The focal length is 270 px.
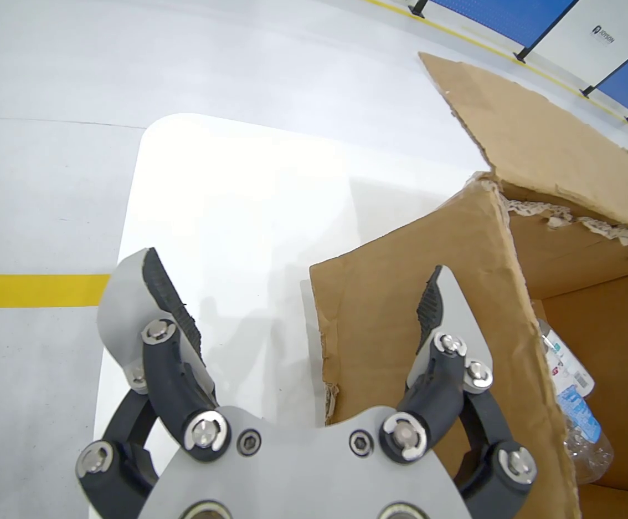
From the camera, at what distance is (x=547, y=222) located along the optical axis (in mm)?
148

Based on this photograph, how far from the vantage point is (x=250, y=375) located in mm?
200

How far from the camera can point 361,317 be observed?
6.64 inches

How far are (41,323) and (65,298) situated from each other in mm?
88

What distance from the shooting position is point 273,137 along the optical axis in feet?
0.969

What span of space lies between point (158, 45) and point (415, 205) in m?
1.534

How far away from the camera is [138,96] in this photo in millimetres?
1030

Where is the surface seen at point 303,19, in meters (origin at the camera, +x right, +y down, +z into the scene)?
(-0.064, -1.551, 1.633)

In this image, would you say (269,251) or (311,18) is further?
(311,18)

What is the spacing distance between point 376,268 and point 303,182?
16.0 centimetres

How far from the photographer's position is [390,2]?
2.209m

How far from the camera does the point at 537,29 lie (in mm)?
2567

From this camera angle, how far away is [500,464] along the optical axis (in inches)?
2.47

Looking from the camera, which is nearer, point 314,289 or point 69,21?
point 314,289

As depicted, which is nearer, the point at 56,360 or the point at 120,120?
the point at 56,360

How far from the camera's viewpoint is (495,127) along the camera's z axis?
0.469ft

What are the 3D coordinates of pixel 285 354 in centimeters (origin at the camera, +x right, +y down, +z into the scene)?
(-2.3, 7.7, 21.5)

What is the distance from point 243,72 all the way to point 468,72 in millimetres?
1437

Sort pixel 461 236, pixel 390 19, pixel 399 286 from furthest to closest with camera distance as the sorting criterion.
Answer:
pixel 390 19 → pixel 399 286 → pixel 461 236

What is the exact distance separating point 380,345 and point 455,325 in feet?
0.216

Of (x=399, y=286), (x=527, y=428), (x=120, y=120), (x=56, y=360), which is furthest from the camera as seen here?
(x=120, y=120)

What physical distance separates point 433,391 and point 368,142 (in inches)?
58.03

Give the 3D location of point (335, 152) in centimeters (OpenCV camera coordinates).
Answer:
(2.6, -13.0, 32.3)
